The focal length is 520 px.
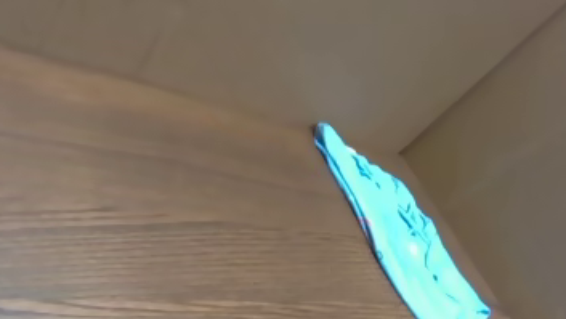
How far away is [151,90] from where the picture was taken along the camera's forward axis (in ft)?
2.559

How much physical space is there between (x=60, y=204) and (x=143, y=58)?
29.5 centimetres

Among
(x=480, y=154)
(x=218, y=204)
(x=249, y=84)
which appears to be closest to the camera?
(x=218, y=204)

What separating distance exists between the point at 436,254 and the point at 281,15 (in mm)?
500

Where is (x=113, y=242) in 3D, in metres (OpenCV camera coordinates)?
(-0.182, 0.089, 0.534)

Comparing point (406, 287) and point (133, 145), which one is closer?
point (133, 145)

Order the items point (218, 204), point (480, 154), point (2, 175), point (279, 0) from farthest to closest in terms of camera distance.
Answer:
point (480, 154), point (279, 0), point (218, 204), point (2, 175)

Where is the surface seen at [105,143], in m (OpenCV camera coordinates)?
(-0.223, -0.021, 0.634)

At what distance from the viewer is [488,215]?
1.070 m

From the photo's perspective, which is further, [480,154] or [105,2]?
[480,154]

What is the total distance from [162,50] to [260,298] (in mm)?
380

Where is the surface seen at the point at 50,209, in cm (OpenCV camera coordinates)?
(-24.1, 5.0, 51.1)

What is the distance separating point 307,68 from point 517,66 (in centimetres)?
44.0

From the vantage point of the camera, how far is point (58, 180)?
545 mm

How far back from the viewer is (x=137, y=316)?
49.0 centimetres

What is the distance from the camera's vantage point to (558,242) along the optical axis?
3.208ft

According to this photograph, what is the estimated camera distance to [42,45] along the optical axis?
0.664 meters

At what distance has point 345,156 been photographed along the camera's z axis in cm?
99.1

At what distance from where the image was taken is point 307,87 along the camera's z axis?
3.050 feet

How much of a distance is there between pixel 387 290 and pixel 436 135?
465 millimetres

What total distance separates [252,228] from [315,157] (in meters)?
0.286

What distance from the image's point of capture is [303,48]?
0.859 metres

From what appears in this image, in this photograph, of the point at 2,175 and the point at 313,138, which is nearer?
the point at 2,175
